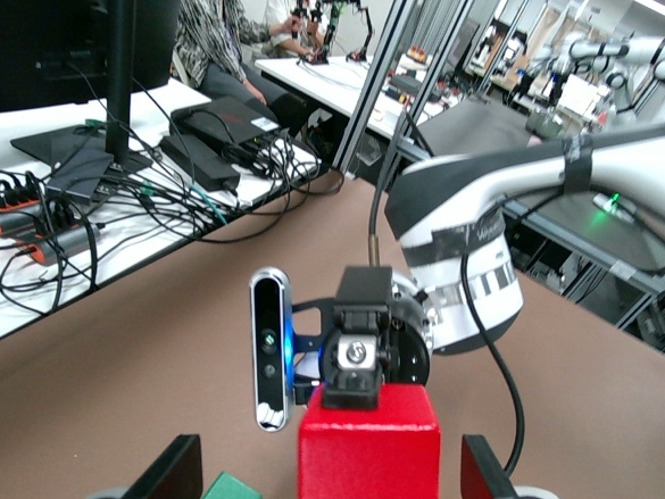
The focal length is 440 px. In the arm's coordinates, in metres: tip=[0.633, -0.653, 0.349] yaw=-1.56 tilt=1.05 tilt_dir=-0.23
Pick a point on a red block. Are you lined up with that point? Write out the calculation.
Red block: at (368, 463)
Spot straight below the gripper: (312, 477)
Offset right in the picture ~ 0.021 m
Offset up in the picture ~ 0.004 m
Picture right, in the arm's axes = (cos(yaw), sin(yaw)) = (cos(-1.56), sin(-1.56)) = (0.011, -1.000)
Picture up, in the arm's axes = (-sin(yaw), cos(yaw)) = (1.000, 0.011)
Move = offset right * picture right + offset up * picture up = 0.021 * (0.011, -1.000) + 0.004 * (1.000, 0.011) = (0.004, -0.021) m
New position = tip + move = (0.633, -0.653) + (0.004, -0.021) = (0.637, -0.674) m
Length of the move = sqrt(0.004**2 + (-0.021)**2) = 0.021 m
Lined up (within 0.02 m)? 0.021 >= 0.02, so no
